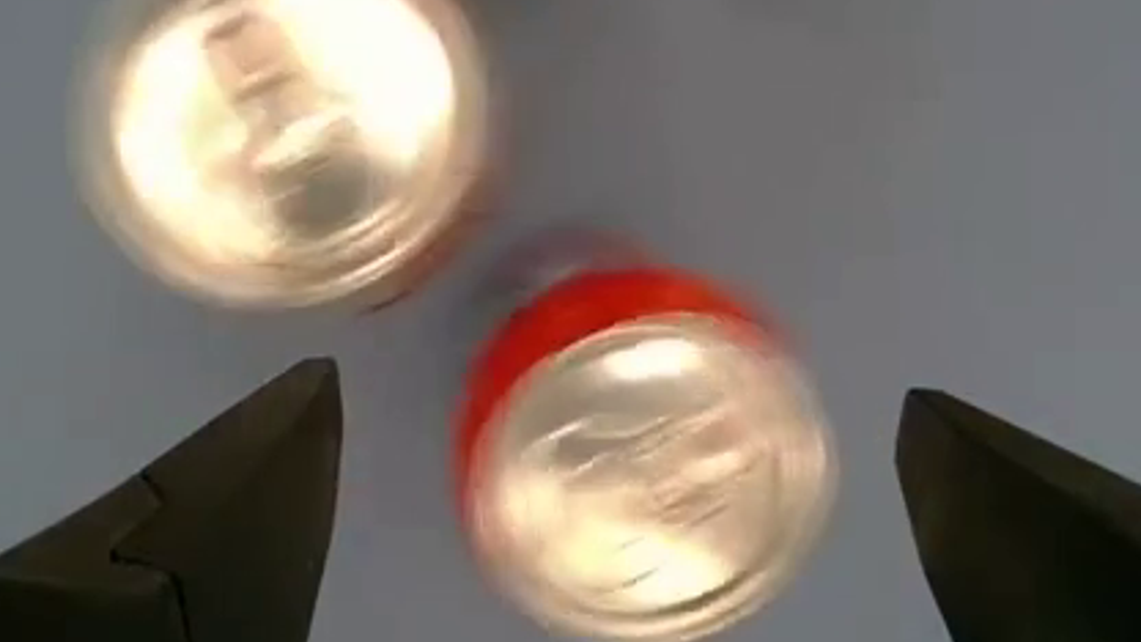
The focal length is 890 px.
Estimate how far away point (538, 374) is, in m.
0.14
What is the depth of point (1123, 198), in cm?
26.7
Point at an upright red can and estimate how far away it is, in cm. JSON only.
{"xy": [637, 454], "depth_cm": 14.4}
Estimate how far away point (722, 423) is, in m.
0.14
